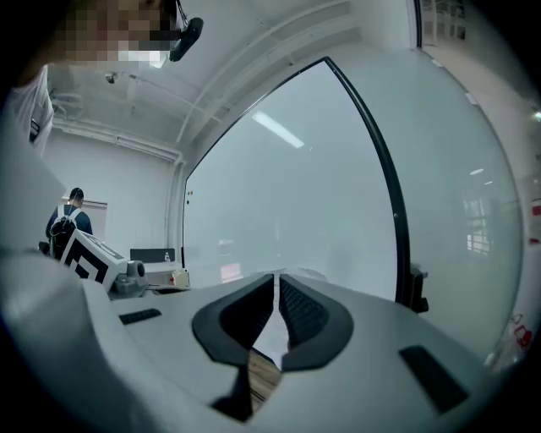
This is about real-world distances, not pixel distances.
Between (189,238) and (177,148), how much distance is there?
2465mm

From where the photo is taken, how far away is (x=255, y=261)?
303 mm

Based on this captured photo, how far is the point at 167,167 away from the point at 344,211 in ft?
9.501

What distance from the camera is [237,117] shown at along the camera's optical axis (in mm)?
1531

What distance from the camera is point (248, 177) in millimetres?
342

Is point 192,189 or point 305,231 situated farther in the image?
point 192,189

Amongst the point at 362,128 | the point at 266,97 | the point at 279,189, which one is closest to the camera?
the point at 362,128

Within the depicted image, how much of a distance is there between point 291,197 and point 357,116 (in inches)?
7.81

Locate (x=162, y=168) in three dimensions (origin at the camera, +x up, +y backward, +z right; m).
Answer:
(0.841, -1.892, -2.054)

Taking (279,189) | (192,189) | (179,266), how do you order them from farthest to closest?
(179,266) → (192,189) → (279,189)

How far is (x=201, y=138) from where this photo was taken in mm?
2295

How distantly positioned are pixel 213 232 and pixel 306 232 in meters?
0.373

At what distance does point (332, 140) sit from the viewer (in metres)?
0.199

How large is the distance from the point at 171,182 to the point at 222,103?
164.3cm

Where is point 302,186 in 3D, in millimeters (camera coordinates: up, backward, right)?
(51, -236, 57)

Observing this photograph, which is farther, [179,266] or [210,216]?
[179,266]

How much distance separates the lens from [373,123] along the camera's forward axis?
153 mm

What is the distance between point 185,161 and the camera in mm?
2078

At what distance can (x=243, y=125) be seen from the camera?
0.388 m

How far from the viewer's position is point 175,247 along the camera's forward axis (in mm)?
1923

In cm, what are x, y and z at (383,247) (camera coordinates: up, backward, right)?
(-4.8, -14.4, 15.7)

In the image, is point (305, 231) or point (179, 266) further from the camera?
point (179, 266)

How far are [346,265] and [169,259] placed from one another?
248.9 centimetres
